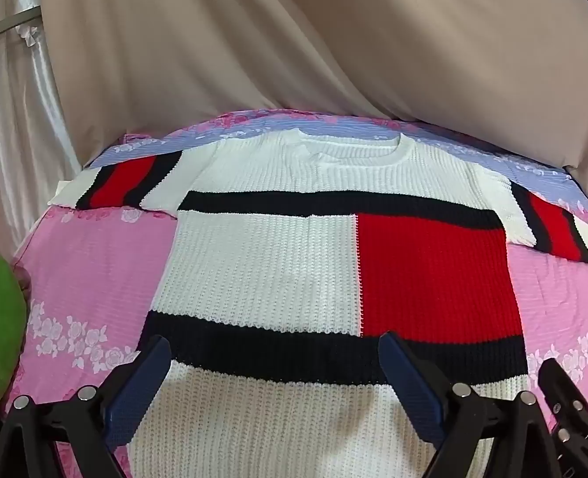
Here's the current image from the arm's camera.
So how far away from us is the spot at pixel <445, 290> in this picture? about 26.0 centimetres
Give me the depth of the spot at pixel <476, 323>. about 23.0 centimetres
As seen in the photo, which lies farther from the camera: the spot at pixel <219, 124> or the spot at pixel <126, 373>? the spot at pixel <219, 124>
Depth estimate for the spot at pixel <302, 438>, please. about 17.3 centimetres
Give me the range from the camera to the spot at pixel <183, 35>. about 40.8 centimetres
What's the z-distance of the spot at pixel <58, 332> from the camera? about 23.2 centimetres
